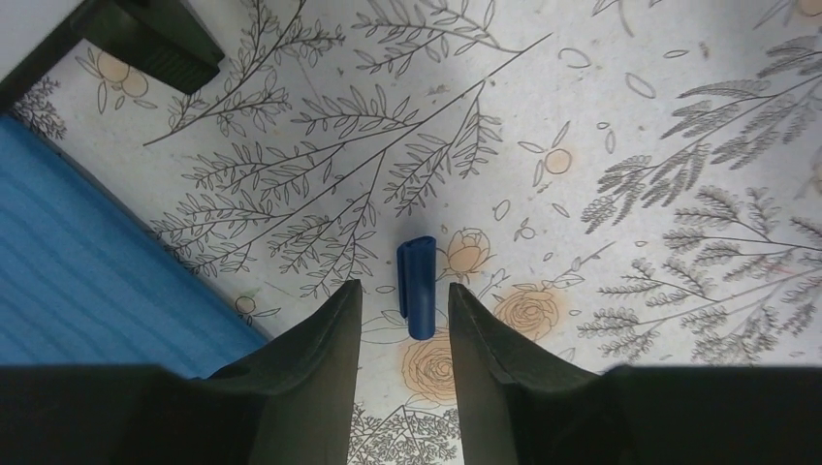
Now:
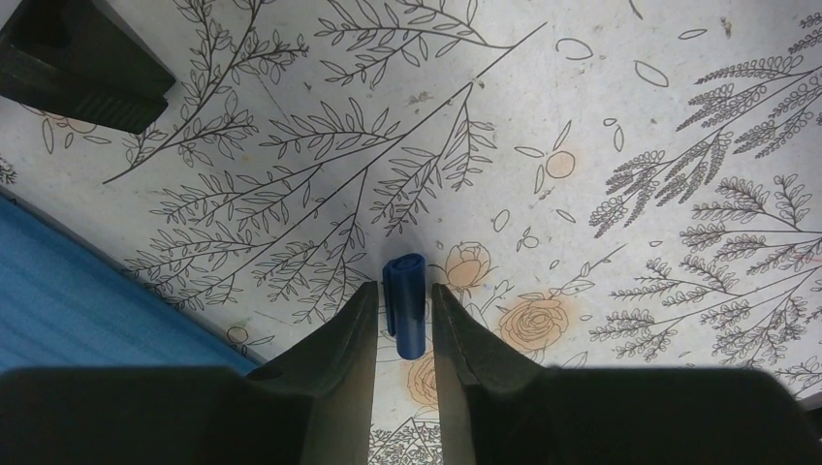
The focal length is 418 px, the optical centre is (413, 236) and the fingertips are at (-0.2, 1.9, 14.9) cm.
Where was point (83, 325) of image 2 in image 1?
[106, 274]
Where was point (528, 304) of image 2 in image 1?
[522, 295]
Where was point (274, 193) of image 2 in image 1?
[298, 167]
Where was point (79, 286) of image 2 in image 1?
[107, 237]
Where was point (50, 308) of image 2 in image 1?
[79, 255]
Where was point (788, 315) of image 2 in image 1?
[761, 324]
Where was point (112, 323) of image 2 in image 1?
[133, 275]
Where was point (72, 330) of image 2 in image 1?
[94, 278]
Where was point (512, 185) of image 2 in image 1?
[513, 177]
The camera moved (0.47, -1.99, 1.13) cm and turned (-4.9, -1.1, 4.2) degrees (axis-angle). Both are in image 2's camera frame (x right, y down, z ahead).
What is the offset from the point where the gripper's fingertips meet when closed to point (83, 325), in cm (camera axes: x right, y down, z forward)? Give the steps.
Same point in image 1: (106, 274)
Lens distortion: small
With the camera's turn undone = (106, 274) rotated by (4.9, 1.1, -4.2) degrees = (122, 260)
Disparity in y = 260 - 325 = -65 px
Pixels from centre = 260 - 236 = 24 px
Depth = (focal length · move down - pixels from centre · move ahead) / disparity = (418 · (-1.99) - 24 · 1.13) / (-65) = (-831.82 - 27.12) / (-65) = -858.94 / (-65) = 13.2 cm
Right of the camera ≈ -10.6 cm
Down from the camera ≈ 2.8 cm
From the fingertips = (right, down, depth) - fingertips = (-10.6, 2.8, 13.2) - (-0.2, 1.9, 14.9) = (-10.4, 0.9, -1.7) cm
Between the fingers? no
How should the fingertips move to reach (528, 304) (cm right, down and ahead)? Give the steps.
Same point in image 1: (522, 295)
Lens distortion: small
With the camera's turn undone = (522, 295) rotated by (4.9, 1.1, -4.2) degrees = (532, 251)
Disparity in y = 251 - 304 = -53 px
Pixels from centre = 251 - 236 = 15 px
Depth = (focal length · move down - pixels from centre · move ahead) / disparity = (418 · (-1.99) - 15 · 1.13) / (-53) = (-831.82 - 16.95) / (-53) = -848.77 / (-53) = 16.0 cm
Right of the camera = (x - centre x) · depth / focal length = (528 - 413) · 16.0 / 418 = 4.4 cm
Down from the camera = (y - centre y) · depth / focal length = (304 - 236) · 16.0 / 418 = 2.6 cm
From the fingertips = (right, down, depth) - fingertips = (4.4, 2.6, 16.0) - (-0.2, 1.9, 14.9) = (4.6, 0.7, 1.1) cm
Between the fingers? maybe
